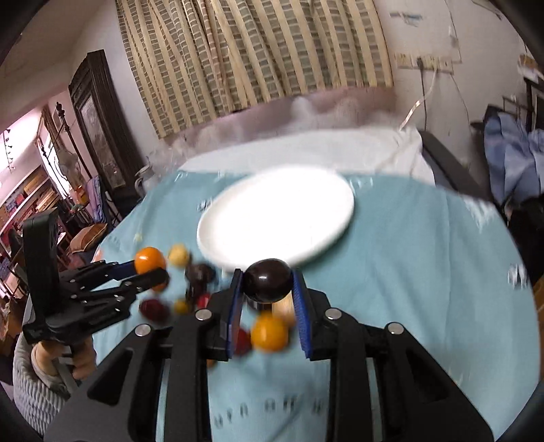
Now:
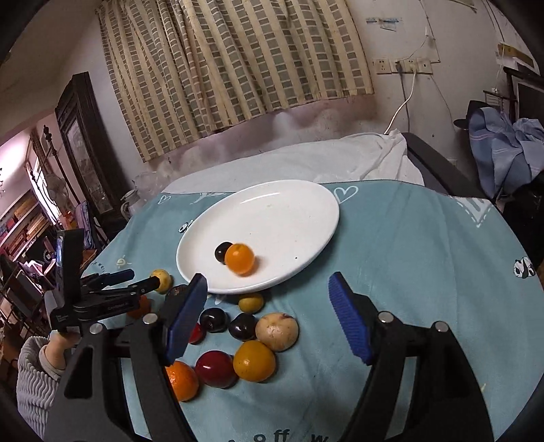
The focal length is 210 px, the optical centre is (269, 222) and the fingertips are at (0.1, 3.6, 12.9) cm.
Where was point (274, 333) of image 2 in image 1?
[289, 309]
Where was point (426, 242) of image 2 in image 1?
[430, 239]
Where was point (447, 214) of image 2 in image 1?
[452, 215]
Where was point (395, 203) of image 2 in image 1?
[406, 199]
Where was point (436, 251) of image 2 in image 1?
[437, 248]
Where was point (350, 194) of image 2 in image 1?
[365, 186]
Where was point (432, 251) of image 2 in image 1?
[434, 248]
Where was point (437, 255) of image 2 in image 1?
[438, 252]
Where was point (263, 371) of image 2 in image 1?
[277, 342]
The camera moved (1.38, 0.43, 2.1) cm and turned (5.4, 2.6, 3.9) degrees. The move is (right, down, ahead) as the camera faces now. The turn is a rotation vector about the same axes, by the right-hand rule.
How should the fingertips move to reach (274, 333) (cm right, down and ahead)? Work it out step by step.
Match in image 1: (289, 309)
Lens distortion: too large to triangulate
Estimated depth ≈ 17.0 cm
Right of the camera ≈ 0.5 cm
Down from the camera ≈ 10.0 cm
From the fingertips = (right, down, depth) - fingertips = (0.5, 10.0, 17.0) - (0.1, 3.6, 12.9) = (0.4, 6.4, 4.1) cm
Between the fingers? no
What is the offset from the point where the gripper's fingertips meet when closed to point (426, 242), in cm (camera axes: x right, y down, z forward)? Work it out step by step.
Match in image 1: (430, 239)
Lens distortion: too large to triangulate
Estimated depth ≈ 18.4 cm
Right of the camera ≈ 17.4 cm
Down from the camera ≈ 2.2 cm
From the fingertips = (right, down, depth) - fingertips = (17.4, 2.2, 18.4) - (0.1, 3.6, 12.9) = (17.3, -1.4, 5.5) cm
Between the fingers? no
